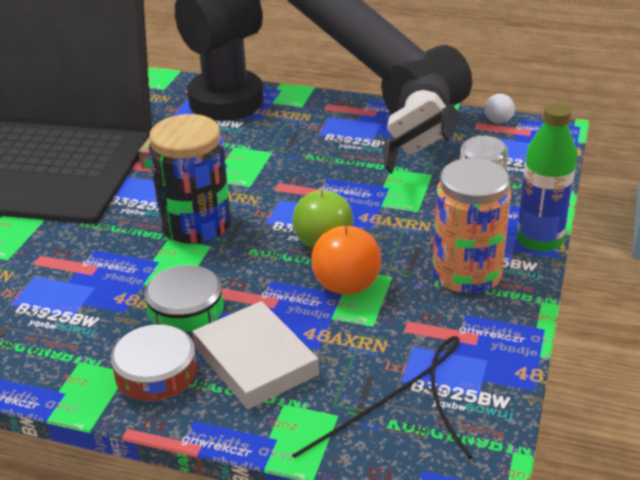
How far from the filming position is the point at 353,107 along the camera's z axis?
146.6 centimetres

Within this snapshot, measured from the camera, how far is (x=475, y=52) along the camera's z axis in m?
3.329

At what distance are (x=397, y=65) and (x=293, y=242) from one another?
306mm

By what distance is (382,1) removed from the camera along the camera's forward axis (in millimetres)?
3706

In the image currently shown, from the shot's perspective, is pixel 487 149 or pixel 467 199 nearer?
pixel 467 199

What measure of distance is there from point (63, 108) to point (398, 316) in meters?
0.627

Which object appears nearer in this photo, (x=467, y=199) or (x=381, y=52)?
(x=467, y=199)

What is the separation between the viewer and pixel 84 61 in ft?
4.483

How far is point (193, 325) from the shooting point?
105.2 cm

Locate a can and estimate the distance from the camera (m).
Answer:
(184,297), 1.056 m

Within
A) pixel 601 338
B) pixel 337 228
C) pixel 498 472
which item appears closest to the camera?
pixel 498 472

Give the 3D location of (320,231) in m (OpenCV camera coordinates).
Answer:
(0.001, -0.010, 1.136)

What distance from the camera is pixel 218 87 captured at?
4.695ft

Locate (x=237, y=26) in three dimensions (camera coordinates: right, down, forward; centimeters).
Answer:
(-11.7, -30.3, 137.6)

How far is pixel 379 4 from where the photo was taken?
12.084ft

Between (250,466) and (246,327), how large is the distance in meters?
0.171

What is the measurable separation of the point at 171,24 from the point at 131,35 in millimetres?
2316

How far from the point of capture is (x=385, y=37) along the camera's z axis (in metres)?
1.324
